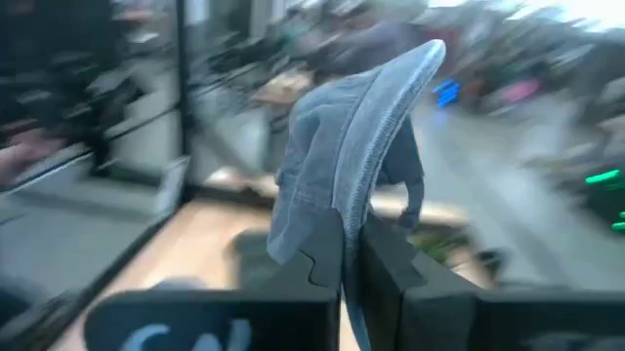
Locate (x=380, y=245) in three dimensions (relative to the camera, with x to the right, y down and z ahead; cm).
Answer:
(1.7, 1.7, 7.7)

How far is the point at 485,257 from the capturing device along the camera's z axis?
713 mm

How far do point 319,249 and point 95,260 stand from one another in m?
0.66

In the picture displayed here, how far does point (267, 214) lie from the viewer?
2.640ft

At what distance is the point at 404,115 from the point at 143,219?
0.74 meters

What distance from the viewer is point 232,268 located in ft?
2.02

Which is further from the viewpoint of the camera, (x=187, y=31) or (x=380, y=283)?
(x=187, y=31)

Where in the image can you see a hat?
(363, 127)

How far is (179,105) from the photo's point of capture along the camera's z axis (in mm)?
710

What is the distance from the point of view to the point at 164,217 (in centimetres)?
72.7

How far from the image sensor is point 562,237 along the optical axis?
2562mm

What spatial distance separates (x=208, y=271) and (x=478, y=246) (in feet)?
2.09

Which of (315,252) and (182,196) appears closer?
(315,252)

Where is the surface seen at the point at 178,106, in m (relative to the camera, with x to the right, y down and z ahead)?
(-0.304, -0.157, 0.710)

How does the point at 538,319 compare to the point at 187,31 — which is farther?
the point at 187,31

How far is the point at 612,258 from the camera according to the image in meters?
2.38

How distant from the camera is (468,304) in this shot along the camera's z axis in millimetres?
37
